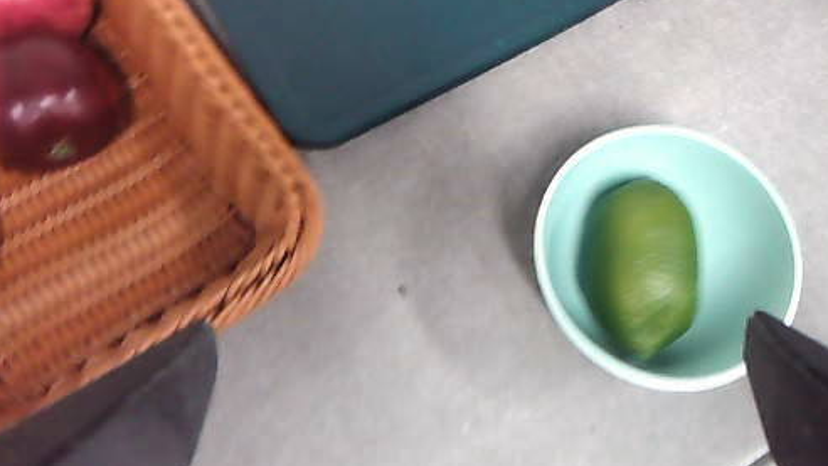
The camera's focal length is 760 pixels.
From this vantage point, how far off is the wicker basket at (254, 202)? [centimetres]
roughly 35.6 cm
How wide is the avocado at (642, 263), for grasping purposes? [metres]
roughly 0.051 m
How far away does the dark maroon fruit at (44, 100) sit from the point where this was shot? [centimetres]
roughly 33.6 cm
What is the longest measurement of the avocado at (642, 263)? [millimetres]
roughly 84 mm
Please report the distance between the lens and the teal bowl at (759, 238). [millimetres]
roughly 359 mm
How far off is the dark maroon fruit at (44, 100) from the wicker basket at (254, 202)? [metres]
roughly 0.099 m
